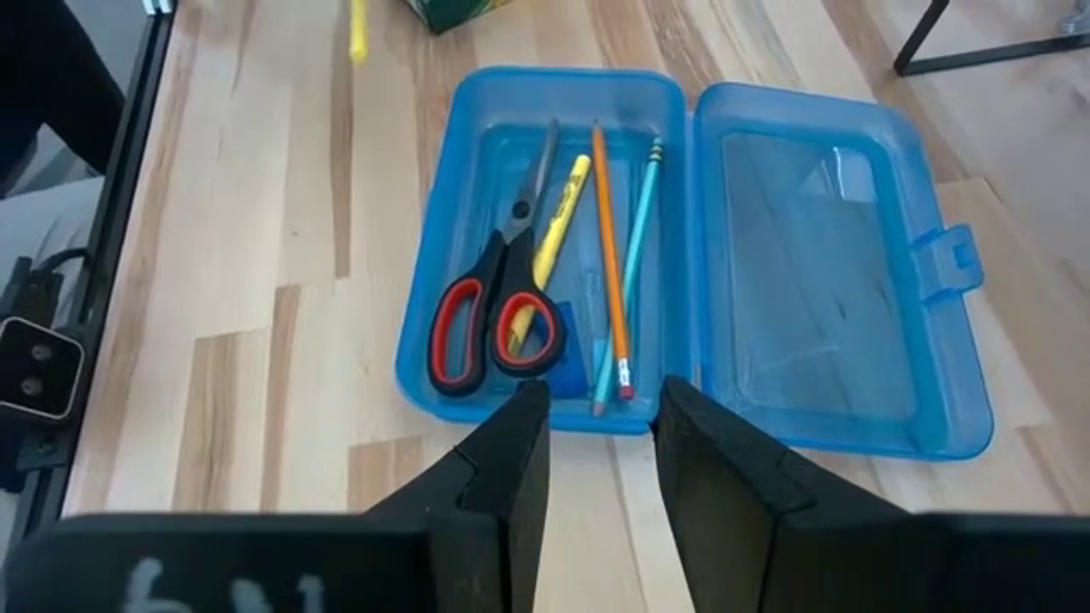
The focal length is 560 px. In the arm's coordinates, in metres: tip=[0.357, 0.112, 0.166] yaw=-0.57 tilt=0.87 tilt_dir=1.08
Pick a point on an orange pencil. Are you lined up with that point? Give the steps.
Orange pencil: at (608, 256)
Where the gripper would land if lowered straight down: (606, 526)
Offset right in the picture ~ 0.008 m
Offset up in the picture ~ 0.142 m
Picture right, in the arm's axes = (cos(yaw), sin(yaw)) = (cos(-0.57), sin(-0.57)) = (0.842, -0.540)
Picture up, in the arm's axes = (-sin(yaw), cos(yaw)) = (0.540, 0.842)
Move = offset right * picture right + offset up * picture up = 0.008 * (0.842, -0.540) + 0.142 * (0.540, 0.842) = (0.083, 0.115) m
New position = tip + move = (0.357, 0.112) + (0.083, 0.115) = (0.440, 0.227) m
Length of the move = sqrt(0.083**2 + 0.115**2) = 0.142 m
Lined up (within 0.02 m)? 0.142 >= 0.02, so no
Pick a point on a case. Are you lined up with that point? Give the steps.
Case: at (567, 259)
Where the gripper would land if lowered straight down: (606, 526)
Offset right in the picture ~ -0.015 m
Offset up in the picture ~ 0.145 m
Picture right, in the arm's axes = (cos(yaw), sin(yaw)) = (cos(-0.57), sin(-0.57)) = (0.842, -0.540)
Picture up, in the arm's axes = (-sin(yaw), cos(yaw)) = (0.540, 0.842)
Move = offset right * picture right + offset up * picture up = -0.015 * (0.842, -0.540) + 0.145 * (0.540, 0.842) = (0.066, 0.130) m
New position = tip + move = (0.357, 0.112) + (0.066, 0.130) = (0.423, 0.242) m
Length of the move = sqrt(0.066**2 + 0.130**2) = 0.146 m
Lined up (within 0.02 m)? 0.146 >= 0.02, so no
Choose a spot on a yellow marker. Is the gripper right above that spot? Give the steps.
Yellow marker: at (559, 217)
Where the gripper would land if lowered straight down: (606, 526)
Offset right in the picture ~ -0.019 m
Offset up in the picture ~ 0.168 m
Picture right, in the arm's axes = (cos(yaw), sin(yaw)) = (cos(-0.57), sin(-0.57)) = (0.842, -0.540)
Picture up, in the arm's axes = (-sin(yaw), cos(yaw)) = (0.540, 0.842)
Move = offset right * picture right + offset up * picture up = -0.019 * (0.842, -0.540) + 0.168 * (0.540, 0.842) = (0.075, 0.152) m
New position = tip + move = (0.357, 0.112) + (0.075, 0.152) = (0.432, 0.264) m
Length of the move = sqrt(0.075**2 + 0.152**2) = 0.169 m
Lined up (within 0.02 m)? 0.169 >= 0.02, so no
